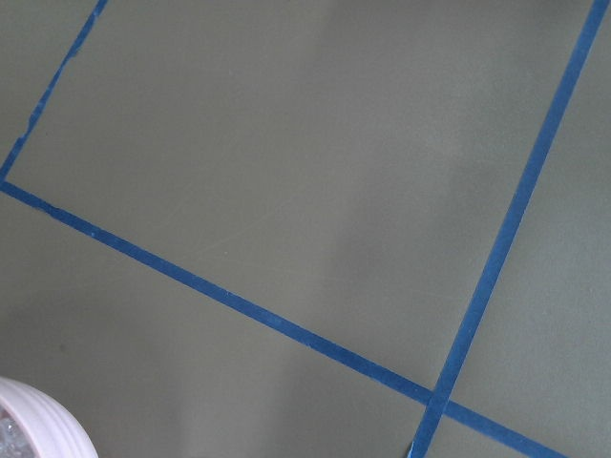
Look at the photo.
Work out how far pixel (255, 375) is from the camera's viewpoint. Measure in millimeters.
307 mm from the camera.

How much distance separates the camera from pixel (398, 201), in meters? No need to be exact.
0.31 m.

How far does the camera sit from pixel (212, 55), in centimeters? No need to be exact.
Roughly 37 cm from the viewpoint.

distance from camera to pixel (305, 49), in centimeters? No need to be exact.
The depth is 36 cm.

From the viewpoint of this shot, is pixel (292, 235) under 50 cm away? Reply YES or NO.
YES.

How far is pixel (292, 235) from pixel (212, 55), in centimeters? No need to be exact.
The distance is about 17 cm.

